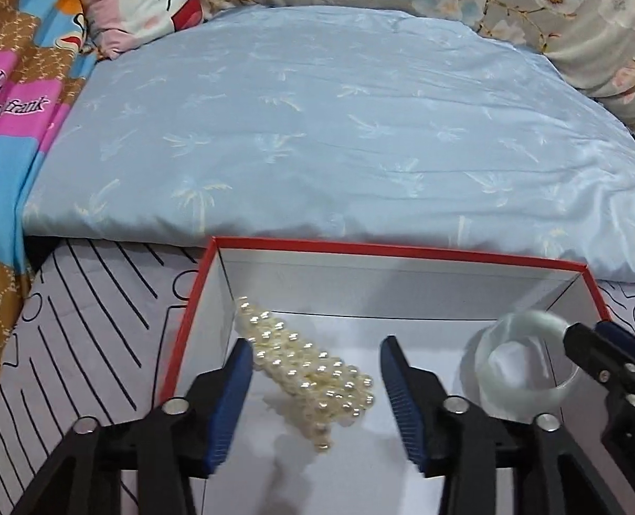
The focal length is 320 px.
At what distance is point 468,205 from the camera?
0.738 feet

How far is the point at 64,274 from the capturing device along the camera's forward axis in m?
0.20

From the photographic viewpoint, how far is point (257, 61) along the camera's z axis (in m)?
0.40

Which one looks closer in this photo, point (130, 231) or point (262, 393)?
point (262, 393)

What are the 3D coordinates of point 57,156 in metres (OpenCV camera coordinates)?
(-0.268, -0.105, 0.241)

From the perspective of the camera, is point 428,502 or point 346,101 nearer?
point 428,502

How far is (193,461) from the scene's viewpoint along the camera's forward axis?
0.198 feet

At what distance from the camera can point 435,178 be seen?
0.24 meters

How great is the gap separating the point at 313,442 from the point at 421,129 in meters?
0.29

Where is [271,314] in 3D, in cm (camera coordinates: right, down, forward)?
(-2.7, 3.3, 18.3)

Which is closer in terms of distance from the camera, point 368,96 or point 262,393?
point 262,393

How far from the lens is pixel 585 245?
0.21 meters

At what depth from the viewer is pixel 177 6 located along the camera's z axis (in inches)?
20.81

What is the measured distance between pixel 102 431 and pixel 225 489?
98 mm

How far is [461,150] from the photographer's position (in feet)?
0.91

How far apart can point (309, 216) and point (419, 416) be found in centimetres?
15.0
